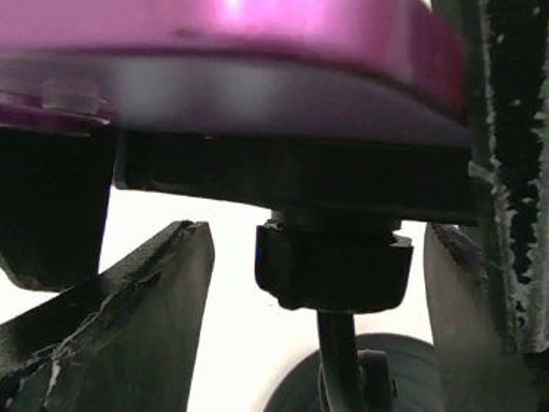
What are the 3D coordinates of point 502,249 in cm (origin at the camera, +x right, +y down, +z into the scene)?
(2.4, 0.5, 6.7)

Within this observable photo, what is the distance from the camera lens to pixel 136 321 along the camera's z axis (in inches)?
3.74

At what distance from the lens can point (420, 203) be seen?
94 mm

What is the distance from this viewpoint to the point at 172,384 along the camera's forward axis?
11.8cm

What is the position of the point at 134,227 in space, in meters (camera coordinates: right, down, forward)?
(-0.077, 0.011, 0.363)

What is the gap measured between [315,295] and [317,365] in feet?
0.694

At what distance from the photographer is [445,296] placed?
0.118m

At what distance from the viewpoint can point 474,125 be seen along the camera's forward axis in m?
0.061

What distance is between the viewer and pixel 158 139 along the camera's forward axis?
0.113m

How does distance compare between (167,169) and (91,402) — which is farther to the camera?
(167,169)

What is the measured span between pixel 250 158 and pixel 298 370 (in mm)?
226

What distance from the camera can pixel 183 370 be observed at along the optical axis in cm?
12.4

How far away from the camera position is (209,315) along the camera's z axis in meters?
0.332

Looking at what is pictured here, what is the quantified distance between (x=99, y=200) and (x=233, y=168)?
0.110 feet

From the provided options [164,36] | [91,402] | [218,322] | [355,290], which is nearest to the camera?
[164,36]

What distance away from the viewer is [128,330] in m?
0.091

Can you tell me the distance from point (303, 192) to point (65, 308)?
38 millimetres

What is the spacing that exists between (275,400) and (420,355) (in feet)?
0.231

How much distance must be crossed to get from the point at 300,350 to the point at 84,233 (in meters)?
0.209

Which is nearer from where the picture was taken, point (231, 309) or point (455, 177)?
point (455, 177)

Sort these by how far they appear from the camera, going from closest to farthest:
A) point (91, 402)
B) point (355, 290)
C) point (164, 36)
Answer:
point (164, 36) → point (91, 402) → point (355, 290)

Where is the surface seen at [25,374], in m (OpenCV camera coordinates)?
(-0.025, 0.017, 0.067)

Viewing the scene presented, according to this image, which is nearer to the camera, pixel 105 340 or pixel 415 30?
pixel 415 30
